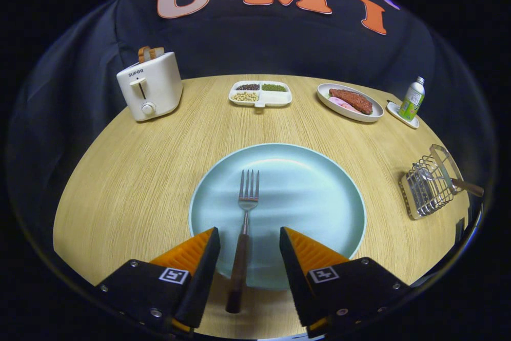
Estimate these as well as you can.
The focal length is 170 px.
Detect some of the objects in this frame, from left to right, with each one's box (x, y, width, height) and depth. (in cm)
white toaster: [116, 52, 67, 69]; 28.8 cm
bread slice: [138, 46, 13, 17]; 26.4 cm
light blue plate: [189, 143, 177, 147]; 21.4 cm
white divided tray: [228, 81, 64, 27]; 38.5 cm
white oval plate: [317, 83, 67, 39]; 41.3 cm
brown cooked meat: [329, 89, 43, 26]; 36.4 cm

